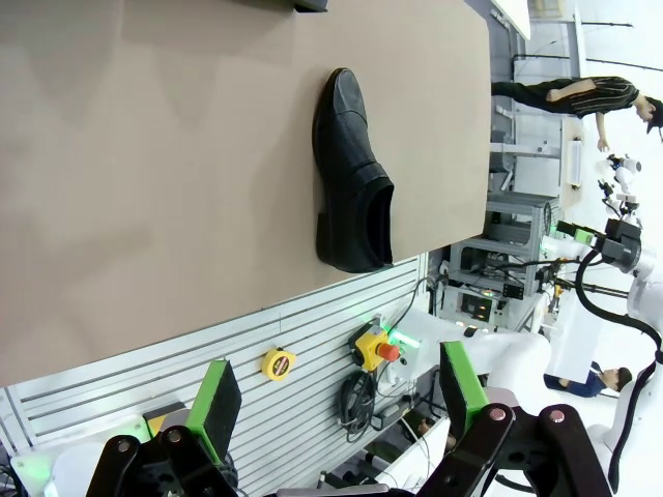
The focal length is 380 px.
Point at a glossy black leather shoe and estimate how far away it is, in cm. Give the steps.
Position in the image: (353, 242)
Opposite edges: (350, 70), (356, 272)
Apparent span = √((356 - 350)² + (272 - 70)²) = 202 px
True span ≈ 27.1 cm
Distance = focal length · true span / apparent span = 380 · 27.1 / 202 = 51.0 cm
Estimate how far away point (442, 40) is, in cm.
67.4
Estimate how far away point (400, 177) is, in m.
0.64
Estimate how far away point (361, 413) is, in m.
0.88
